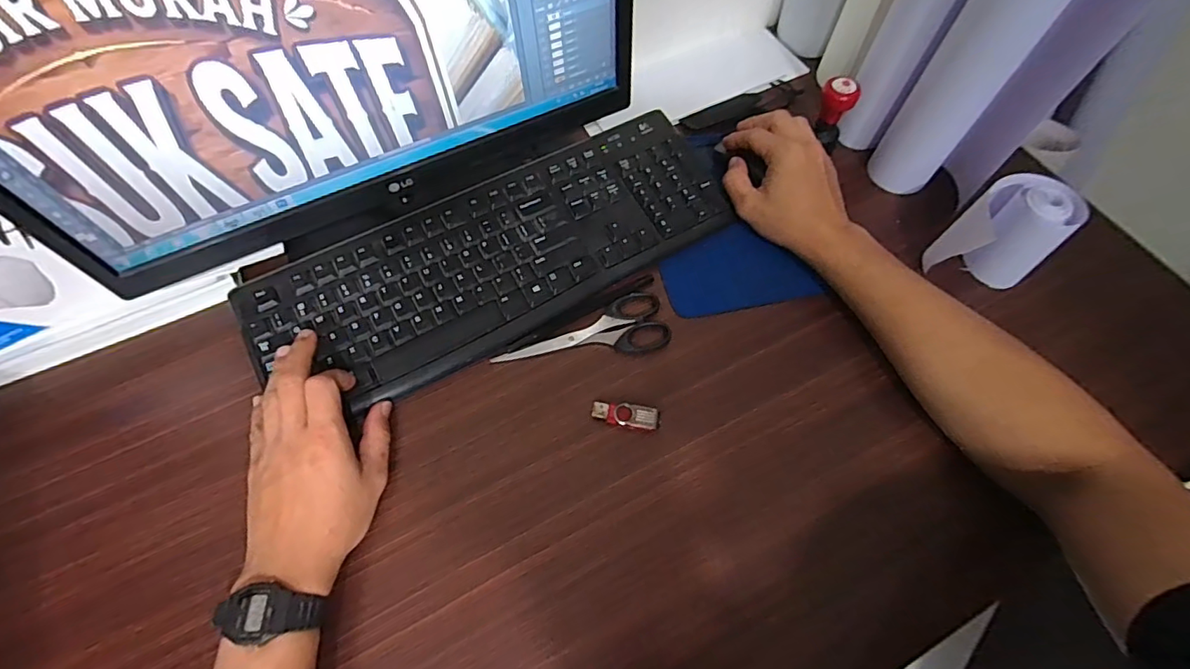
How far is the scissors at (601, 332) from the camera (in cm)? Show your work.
Edges: (489, 362), (656, 297)
True size across the view ~ 15.7 cm
Apparent size = sqrt((656 - 489)**2 + (362 - 297)**2) = 179 px
Focal length ~ 530 px
Distance = focal length * true size / apparent size = 530 * 15.7 / 179 = 46.5 cm
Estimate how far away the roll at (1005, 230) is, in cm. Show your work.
Edges: (927, 271), (1030, 173)
True size across the view ~ 12.7 cm
Apparent size = sqrt((1030 - 927)**2 + (271 - 173)**2) = 142 px
Distance = focal length * true size / apparent size = 530 * 12.7 / 142 = 47.4 cm
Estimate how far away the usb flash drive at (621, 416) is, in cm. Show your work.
Edges: (590, 409), (660, 421)
True size across the view ~ 5.7 cm
Apparent size = sqrt((660 - 590)**2 + (421 - 409)**2) = 71 px
Distance = focal length * true size / apparent size = 530 * 5.7 / 71 = 42.5 cm
